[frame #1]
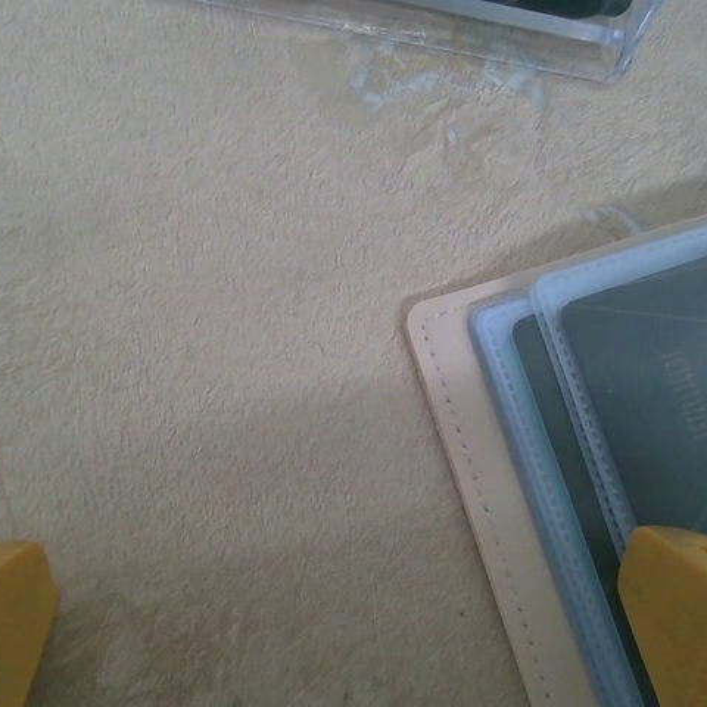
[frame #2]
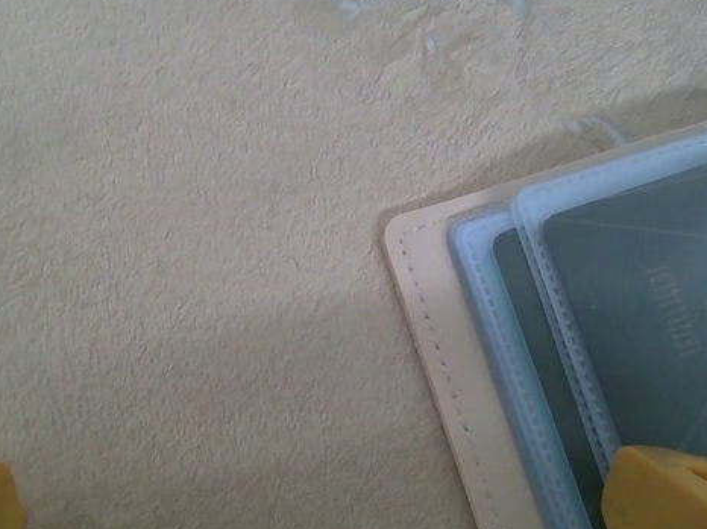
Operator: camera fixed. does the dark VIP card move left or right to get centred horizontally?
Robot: left
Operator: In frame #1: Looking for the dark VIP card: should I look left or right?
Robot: right
